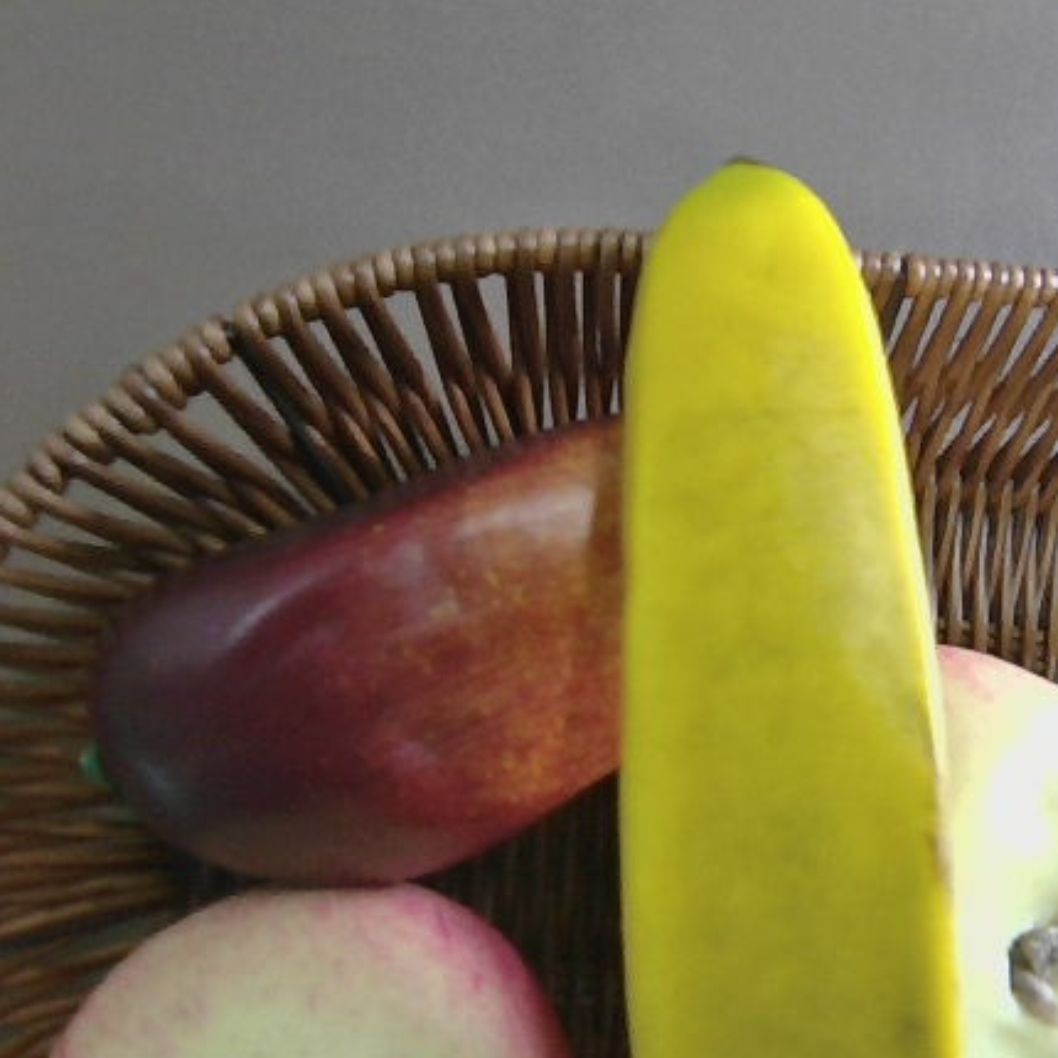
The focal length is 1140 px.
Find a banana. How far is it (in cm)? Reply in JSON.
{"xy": [788, 933], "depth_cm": 10.7}
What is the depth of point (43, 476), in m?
0.166
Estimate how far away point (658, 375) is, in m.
0.128
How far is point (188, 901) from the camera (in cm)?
20.0
